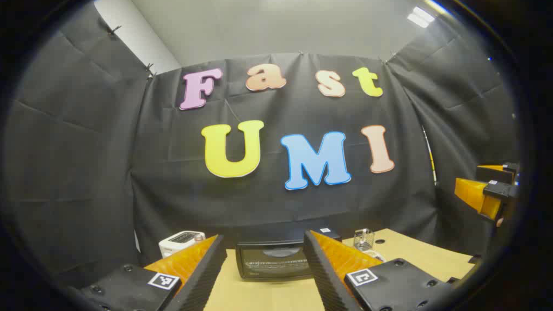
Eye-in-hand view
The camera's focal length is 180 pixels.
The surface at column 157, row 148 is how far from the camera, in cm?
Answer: 89.3 centimetres.
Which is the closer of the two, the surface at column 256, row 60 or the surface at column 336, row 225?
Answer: The surface at column 336, row 225.
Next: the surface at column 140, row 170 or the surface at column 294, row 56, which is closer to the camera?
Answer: The surface at column 140, row 170.
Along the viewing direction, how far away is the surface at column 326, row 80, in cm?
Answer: 111.4 centimetres.
